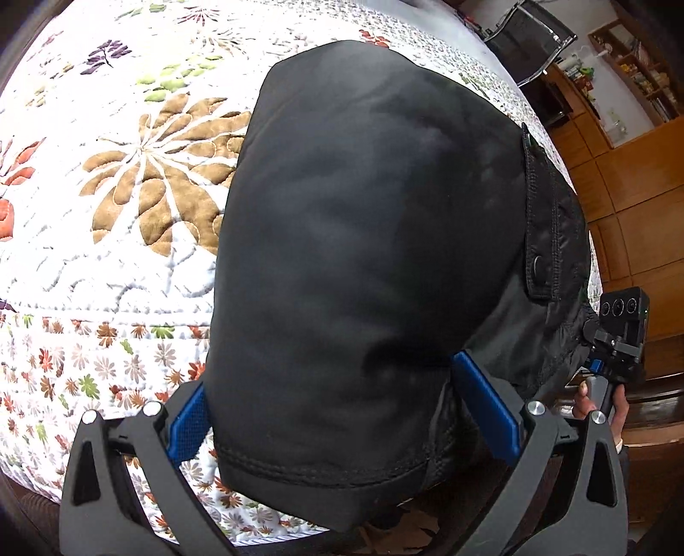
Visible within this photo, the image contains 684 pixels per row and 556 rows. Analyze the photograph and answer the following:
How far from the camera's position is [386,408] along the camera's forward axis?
81 millimetres

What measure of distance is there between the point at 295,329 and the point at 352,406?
3.0 cm

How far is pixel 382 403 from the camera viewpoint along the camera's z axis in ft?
0.264

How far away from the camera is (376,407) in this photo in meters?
0.079

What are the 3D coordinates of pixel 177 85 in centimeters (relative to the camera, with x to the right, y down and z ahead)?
(-13.5, -16.0, 13.4)

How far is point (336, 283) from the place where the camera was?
8.0 centimetres

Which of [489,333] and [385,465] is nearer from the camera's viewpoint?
[385,465]

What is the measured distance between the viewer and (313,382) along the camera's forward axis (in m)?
0.075

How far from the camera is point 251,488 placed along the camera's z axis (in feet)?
0.222

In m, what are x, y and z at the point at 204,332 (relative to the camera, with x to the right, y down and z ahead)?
(-0.064, 0.023, 0.107)

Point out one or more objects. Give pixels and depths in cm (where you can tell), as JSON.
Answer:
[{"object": "chair", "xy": [535, 47]}, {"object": "floral quilt", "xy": [128, 180], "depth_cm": 11.0}, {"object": "wooden wardrobe", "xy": [633, 180]}]

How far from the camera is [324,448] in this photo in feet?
0.235

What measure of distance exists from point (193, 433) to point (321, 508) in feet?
0.167

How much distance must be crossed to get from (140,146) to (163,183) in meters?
0.045

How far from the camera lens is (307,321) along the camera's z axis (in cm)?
7.8

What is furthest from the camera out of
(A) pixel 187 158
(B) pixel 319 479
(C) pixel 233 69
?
(C) pixel 233 69

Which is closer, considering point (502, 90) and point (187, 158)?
point (187, 158)

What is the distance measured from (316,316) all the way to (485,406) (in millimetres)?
68
